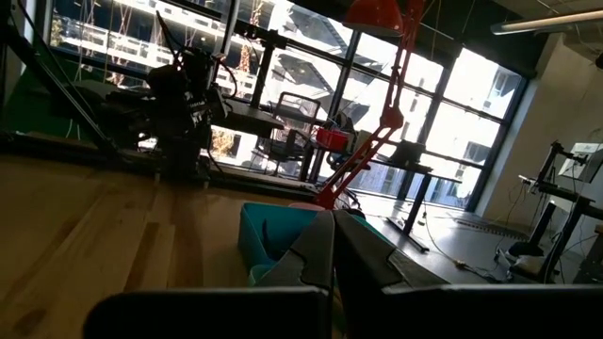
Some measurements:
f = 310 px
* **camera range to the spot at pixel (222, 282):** 16.1 inches
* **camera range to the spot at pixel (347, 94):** 152.5 inches
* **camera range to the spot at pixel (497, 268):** 122.8 inches
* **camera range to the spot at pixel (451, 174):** 126.1 inches
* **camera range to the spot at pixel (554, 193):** 110.8 inches
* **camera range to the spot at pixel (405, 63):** 25.0 inches
